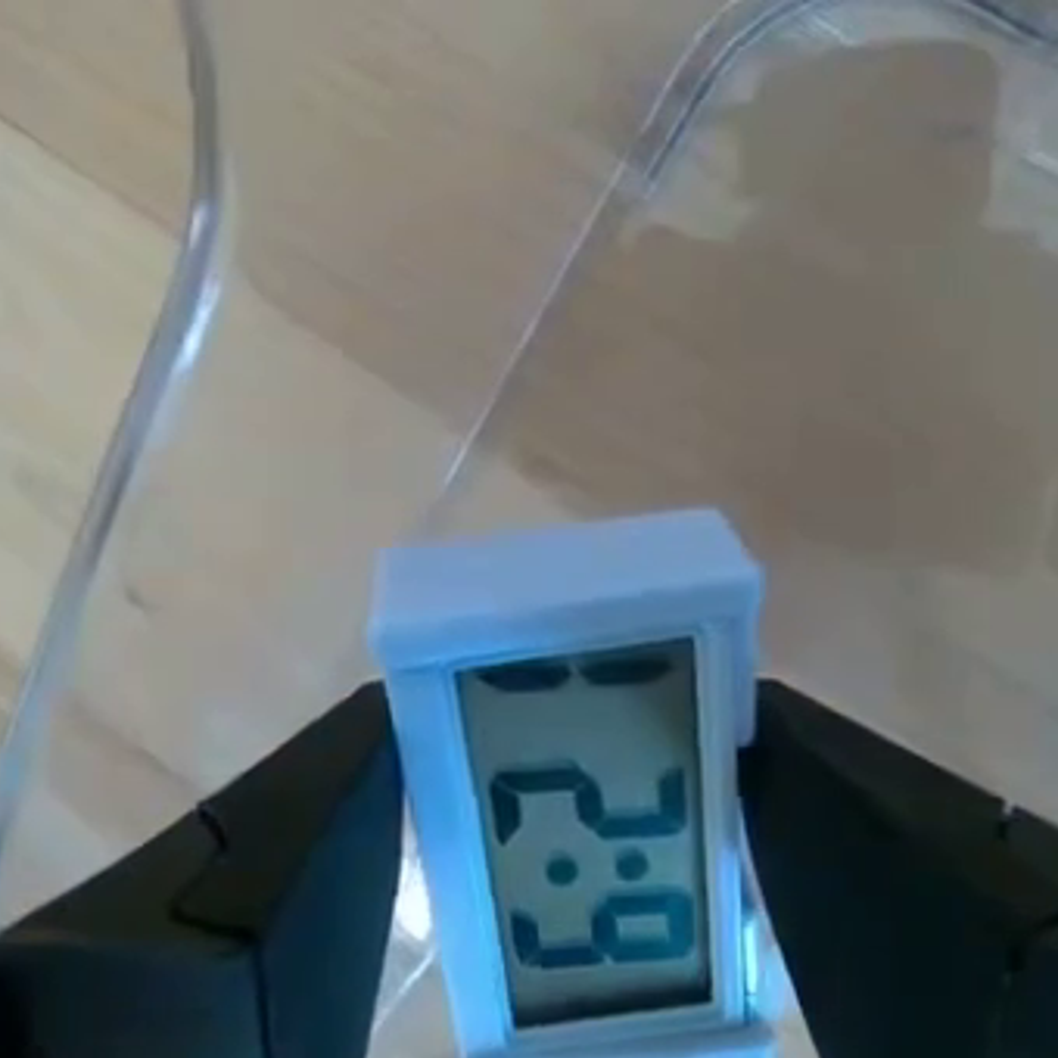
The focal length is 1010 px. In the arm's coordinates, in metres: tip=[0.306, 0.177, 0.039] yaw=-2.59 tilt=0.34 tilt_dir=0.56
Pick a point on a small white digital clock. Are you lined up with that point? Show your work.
Small white digital clock: at (571, 810)
Spot straight below the gripper: (584, 728)
Gap right in the image ≈ 0.001 m
Gap up in the image ≈ -0.004 m
Image right, in the arm's axes = (cos(yaw), sin(yaw)) = (cos(-2.59), sin(-2.59)) = (-0.852, -0.524)
Image up, in the arm's axes = (-sin(yaw), cos(yaw)) = (0.524, -0.852)
Move = gap right × image right + gap up × image up = 0.001 × (-0.852, -0.524) + (-0.004) × (0.524, -0.852) = (-0.003, 0.003) m
Target = tip + move = (0.306, 0.177) + (-0.003, 0.003) = (0.303, 0.180) m
Length of the move = √((-0.003)² + 0.003²) = 0.004 m
Lined up (within 0.02 m)? 0.004 < 0.02, so yes
